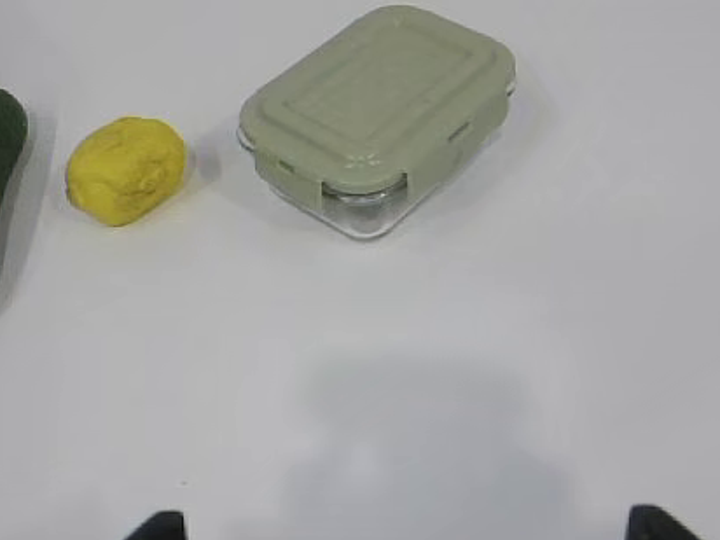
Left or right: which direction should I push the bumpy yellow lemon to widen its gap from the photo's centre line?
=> Left
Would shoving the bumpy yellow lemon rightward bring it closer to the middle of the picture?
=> Yes
